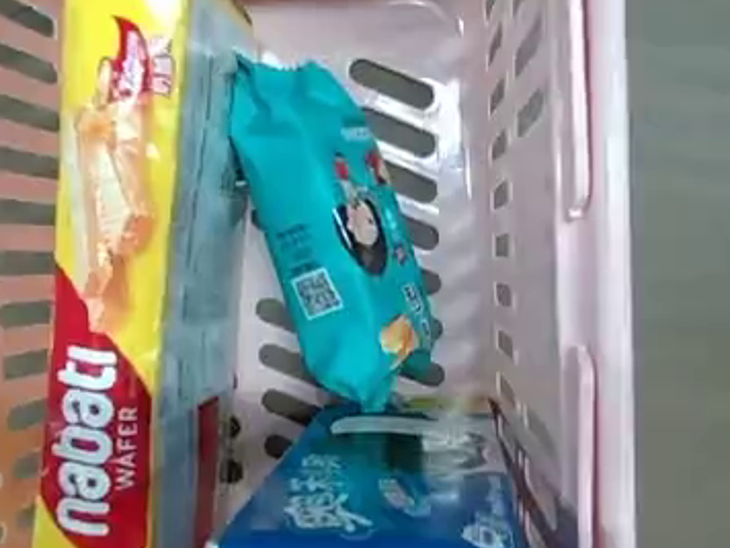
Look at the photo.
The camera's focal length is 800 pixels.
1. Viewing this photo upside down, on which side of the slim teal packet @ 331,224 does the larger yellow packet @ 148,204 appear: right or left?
right
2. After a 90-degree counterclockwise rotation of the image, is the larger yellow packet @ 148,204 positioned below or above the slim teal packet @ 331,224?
below
